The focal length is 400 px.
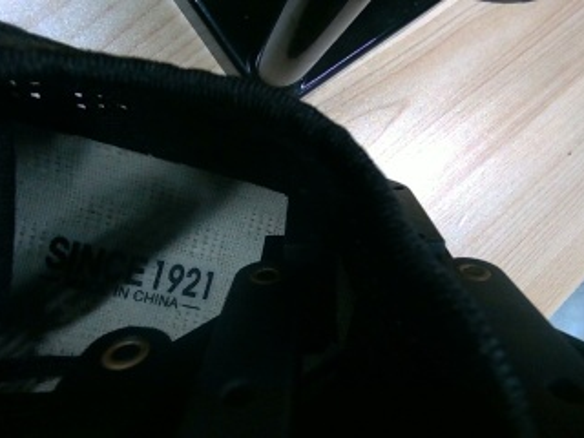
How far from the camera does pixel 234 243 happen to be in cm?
12.9

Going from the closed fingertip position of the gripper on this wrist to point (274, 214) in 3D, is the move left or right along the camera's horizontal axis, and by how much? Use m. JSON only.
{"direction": "left", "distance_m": 0.023}

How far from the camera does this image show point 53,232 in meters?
0.11

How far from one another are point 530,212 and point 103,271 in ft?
0.58

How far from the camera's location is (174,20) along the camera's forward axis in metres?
0.14

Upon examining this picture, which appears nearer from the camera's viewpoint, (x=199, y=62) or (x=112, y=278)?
(x=112, y=278)

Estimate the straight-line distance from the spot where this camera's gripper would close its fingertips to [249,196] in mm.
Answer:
36

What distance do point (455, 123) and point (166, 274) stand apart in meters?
0.13

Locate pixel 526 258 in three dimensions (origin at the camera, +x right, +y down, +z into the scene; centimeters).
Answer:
(10.9, 1.8, 17.6)

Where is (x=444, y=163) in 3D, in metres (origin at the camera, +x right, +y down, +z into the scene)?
(0.065, -0.024, 0.164)

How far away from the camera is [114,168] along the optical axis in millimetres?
114

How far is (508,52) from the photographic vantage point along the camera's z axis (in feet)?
0.56

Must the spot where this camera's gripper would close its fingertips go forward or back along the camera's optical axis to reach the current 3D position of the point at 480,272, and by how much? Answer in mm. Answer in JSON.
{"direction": "back", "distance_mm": 31}

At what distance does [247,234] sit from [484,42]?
0.441 feet

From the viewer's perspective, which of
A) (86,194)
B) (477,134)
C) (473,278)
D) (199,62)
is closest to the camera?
(473,278)

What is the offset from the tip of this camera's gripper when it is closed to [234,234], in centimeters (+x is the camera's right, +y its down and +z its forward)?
(-3.5, 0.3, 1.8)

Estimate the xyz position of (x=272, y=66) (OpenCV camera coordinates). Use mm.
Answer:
(-6, -46, 120)

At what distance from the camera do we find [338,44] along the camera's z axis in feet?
0.47

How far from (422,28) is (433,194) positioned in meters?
0.07

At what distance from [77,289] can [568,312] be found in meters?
0.29

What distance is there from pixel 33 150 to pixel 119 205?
0.03 m

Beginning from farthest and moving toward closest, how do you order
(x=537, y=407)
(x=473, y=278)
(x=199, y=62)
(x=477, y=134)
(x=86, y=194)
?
(x=477, y=134), (x=199, y=62), (x=86, y=194), (x=473, y=278), (x=537, y=407)

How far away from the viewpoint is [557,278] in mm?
181

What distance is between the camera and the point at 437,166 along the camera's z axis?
16.3cm

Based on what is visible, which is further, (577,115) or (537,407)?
(577,115)

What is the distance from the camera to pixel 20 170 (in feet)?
0.35
